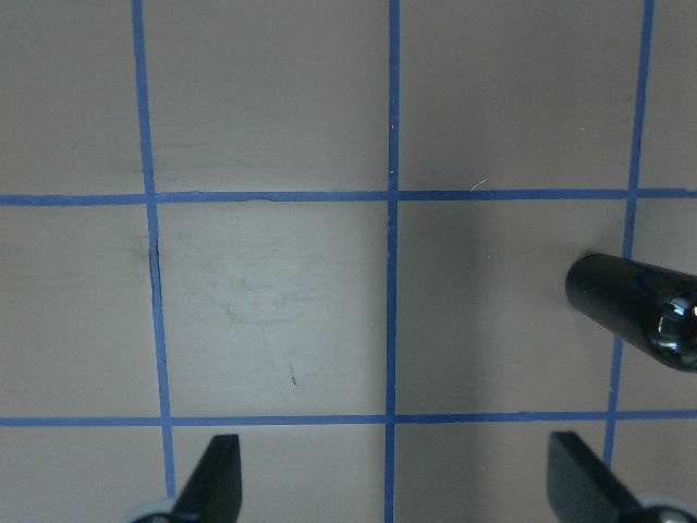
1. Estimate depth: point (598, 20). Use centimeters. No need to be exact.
Approximately 48 centimeters.
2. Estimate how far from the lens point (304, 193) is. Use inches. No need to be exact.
Roughly 20 inches from the viewpoint.
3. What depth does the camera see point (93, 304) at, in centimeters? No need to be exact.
Approximately 52 centimeters.
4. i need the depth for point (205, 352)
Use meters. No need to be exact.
The depth is 0.53 meters.
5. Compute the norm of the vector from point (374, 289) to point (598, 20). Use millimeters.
Close to 336 millimeters.
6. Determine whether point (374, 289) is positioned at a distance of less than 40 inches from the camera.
Yes.
